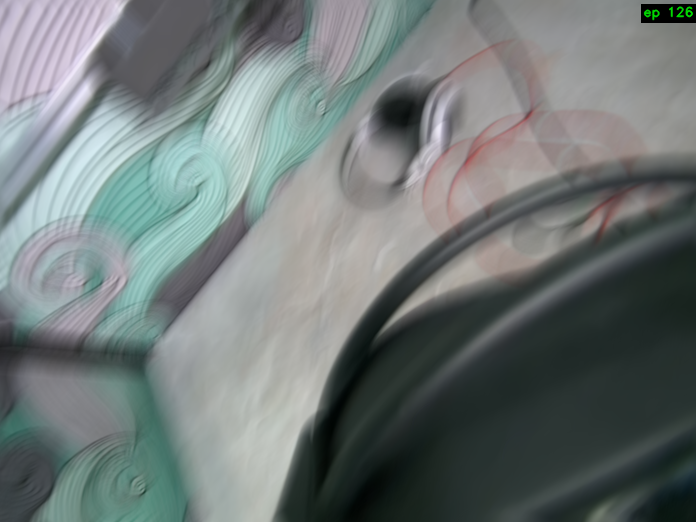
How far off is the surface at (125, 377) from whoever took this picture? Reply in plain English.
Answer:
The distance between the lens and the surface at (125, 377) is 65.7 cm.
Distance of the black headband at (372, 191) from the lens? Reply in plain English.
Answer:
Measured from the camera, the black headband at (372, 191) is 59.7 cm away.
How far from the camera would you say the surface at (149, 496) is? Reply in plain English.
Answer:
The z-distance from the camera to the surface at (149, 496) is 51.3 cm.
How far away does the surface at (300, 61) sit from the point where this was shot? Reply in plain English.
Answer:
In camera coordinates, the surface at (300, 61) has a depth of 59.5 cm.
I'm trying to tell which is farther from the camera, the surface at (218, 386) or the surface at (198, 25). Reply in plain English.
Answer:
Given the surface at (218, 386) and the surface at (198, 25), the farther one from the lens is the surface at (218, 386).
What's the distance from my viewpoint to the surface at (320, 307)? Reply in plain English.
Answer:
In camera coordinates, the surface at (320, 307) has a depth of 55.4 cm.
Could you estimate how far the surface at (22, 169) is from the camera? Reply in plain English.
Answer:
In this image, the depth of the surface at (22, 169) is roughly 38.2 cm.
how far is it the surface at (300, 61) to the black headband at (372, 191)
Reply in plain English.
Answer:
Taking depth into account, the surface at (300, 61) and the black headband at (372, 191) are 28.6 cm apart.
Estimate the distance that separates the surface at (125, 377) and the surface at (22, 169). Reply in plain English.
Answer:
From the surface at (125, 377) to the surface at (22, 169) it is 47.8 cm.
